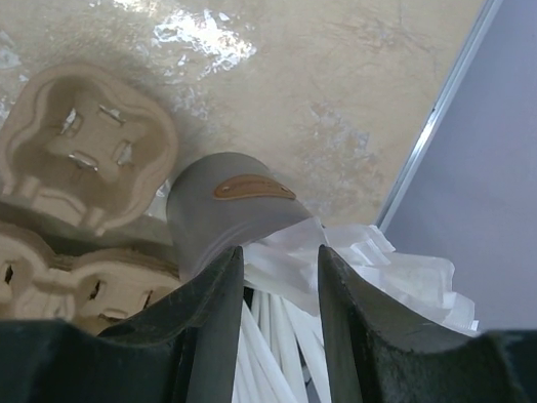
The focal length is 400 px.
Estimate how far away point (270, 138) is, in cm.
36.1
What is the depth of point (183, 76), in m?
0.317
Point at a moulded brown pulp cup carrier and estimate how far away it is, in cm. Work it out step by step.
Location: (87, 147)
Edge pixels: (51, 214), (122, 82)
Size in the image = sqrt((122 - 51)^2 + (214 - 82)^2) = 150 px
Real size ≈ 10.6 cm
Distance from the camera = focal length * real size / size in the image = 400 * 10.6 / 150 = 28.3 cm
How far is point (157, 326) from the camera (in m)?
0.074
